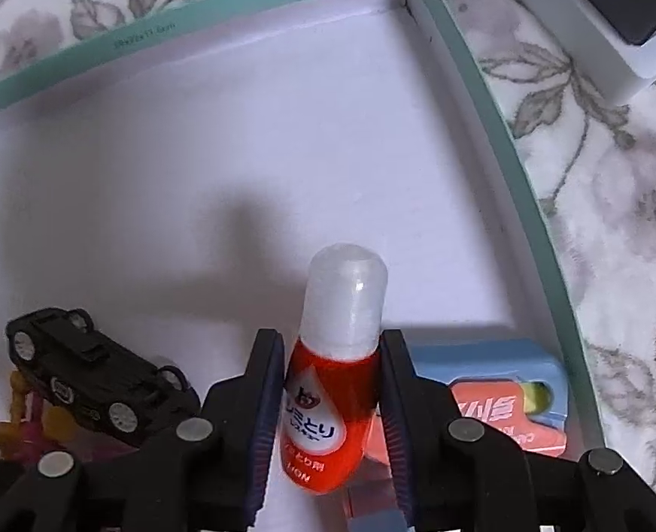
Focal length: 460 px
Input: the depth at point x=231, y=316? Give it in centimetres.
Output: 16.2 cm
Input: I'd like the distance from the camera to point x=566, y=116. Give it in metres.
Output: 0.173 m
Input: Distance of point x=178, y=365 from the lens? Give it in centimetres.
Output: 16.0 cm
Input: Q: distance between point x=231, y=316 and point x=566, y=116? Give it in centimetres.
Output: 16.0 cm
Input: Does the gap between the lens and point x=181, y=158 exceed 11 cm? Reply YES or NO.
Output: YES
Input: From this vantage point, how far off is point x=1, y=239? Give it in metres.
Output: 0.169 m
